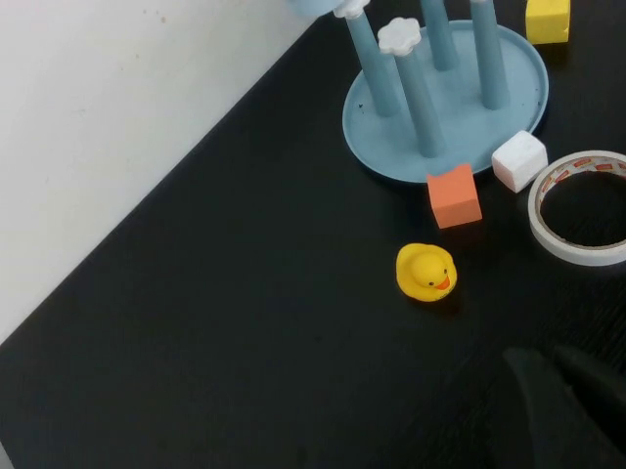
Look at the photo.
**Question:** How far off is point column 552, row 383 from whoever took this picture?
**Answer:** About 9.7 centimetres.

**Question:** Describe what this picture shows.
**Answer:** A black surface beside a white area holds a yellow rubber duck, small colored blocks, a roll of tape and a light blue stand with upright posts, with dark gripper parts at the lower right.

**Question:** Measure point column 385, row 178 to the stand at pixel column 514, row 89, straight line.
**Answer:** About 14.9 centimetres.

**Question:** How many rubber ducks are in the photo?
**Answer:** There is one rubber duck.

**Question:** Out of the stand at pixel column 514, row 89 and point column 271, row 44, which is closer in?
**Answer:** The stand at pixel column 514, row 89.

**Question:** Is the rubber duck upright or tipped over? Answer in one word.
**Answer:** Upright

